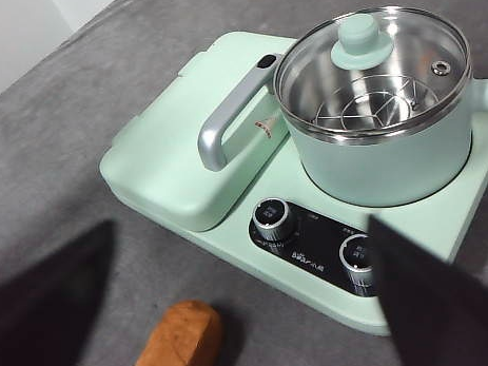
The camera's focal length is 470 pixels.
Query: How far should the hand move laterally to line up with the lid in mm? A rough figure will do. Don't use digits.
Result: Right by one hundred eleven millimetres
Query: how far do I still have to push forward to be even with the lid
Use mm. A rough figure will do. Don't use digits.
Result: Two hundred sixty-two millimetres
